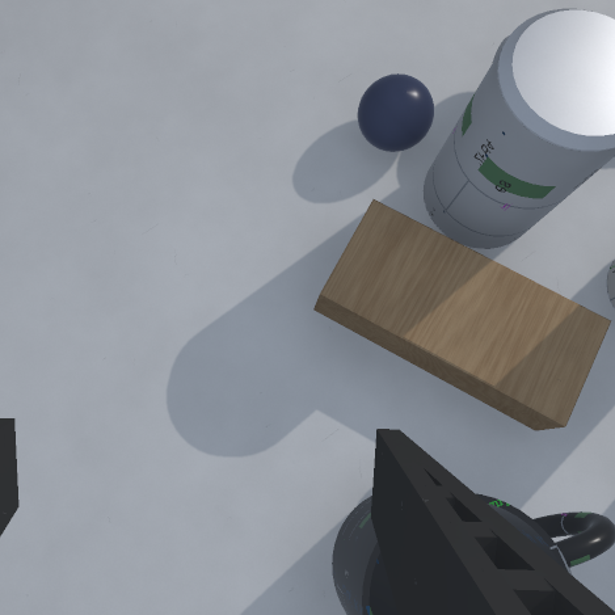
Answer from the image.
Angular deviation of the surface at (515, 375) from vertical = 90 deg
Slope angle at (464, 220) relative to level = 90 deg
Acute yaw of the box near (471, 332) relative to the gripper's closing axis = 28 deg
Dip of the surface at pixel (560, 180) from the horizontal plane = 90 deg
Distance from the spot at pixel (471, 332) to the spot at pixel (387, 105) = 13.0 cm
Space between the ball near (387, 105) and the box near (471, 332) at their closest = 4.0 cm
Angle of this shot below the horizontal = 75 deg
